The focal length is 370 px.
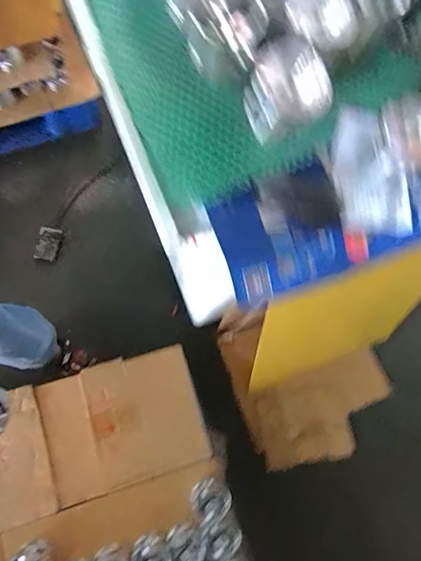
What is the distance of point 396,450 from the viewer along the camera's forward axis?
209.2 centimetres

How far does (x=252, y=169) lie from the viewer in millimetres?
481

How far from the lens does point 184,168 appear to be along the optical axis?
0.476m

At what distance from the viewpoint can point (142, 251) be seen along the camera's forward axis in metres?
1.218

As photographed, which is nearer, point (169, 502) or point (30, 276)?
point (169, 502)

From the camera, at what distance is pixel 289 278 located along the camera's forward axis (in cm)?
47.9

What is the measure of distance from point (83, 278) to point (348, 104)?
0.906 m

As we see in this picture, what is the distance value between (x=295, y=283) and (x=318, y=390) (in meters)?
0.767

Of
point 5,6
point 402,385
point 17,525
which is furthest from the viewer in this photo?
point 402,385

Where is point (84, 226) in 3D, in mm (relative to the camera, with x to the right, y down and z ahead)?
(-405, -174, 1186)

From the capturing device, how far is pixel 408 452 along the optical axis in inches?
81.54

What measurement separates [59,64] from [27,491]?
1.163 meters

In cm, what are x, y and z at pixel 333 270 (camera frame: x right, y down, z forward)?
(15.5, -1.3, 48.4)

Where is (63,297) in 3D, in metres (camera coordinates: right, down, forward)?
(-0.452, 0.051, 1.125)

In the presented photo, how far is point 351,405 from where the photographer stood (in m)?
1.115

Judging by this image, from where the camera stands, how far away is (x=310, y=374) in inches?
45.73

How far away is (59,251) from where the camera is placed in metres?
1.151

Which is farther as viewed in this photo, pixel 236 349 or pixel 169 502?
pixel 236 349

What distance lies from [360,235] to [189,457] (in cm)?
68.9

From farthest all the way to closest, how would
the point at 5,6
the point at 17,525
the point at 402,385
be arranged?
the point at 402,385, the point at 5,6, the point at 17,525

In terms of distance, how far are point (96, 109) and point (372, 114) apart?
2.984 feet

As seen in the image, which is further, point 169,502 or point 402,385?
point 402,385

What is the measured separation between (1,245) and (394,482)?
7.256ft
